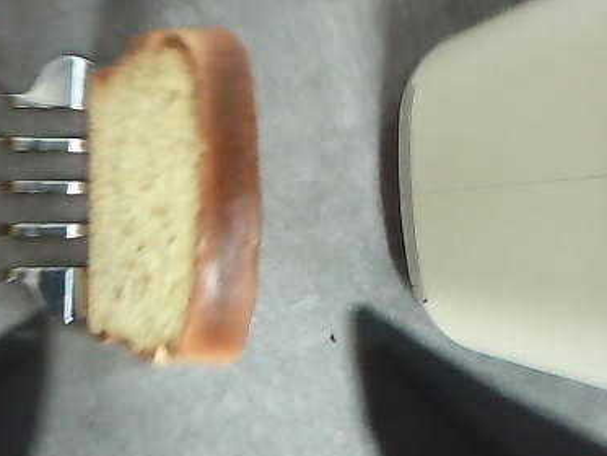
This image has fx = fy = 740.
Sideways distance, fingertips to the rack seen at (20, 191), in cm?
left: 8.1

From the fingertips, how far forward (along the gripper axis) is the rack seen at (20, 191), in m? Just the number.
0.190

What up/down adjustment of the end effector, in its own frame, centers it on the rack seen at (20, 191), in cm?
down: 4.7

